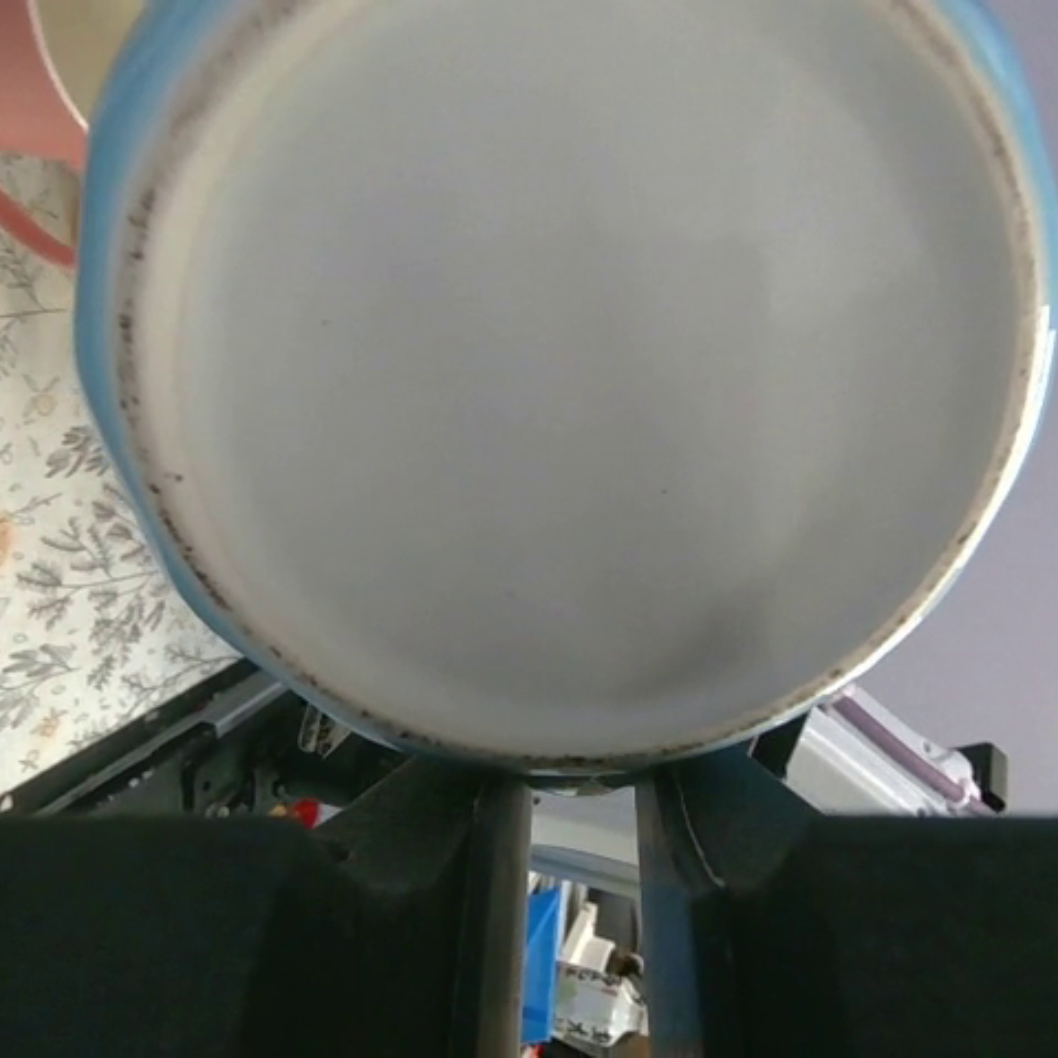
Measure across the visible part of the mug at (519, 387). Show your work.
Actual span ≈ 8.0 cm
Edge pixels: (84, 387), (1045, 387)
Apparent span = 1045 - 84 = 961 px
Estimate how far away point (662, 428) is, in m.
0.077
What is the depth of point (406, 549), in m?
0.082
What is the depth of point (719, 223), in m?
0.071
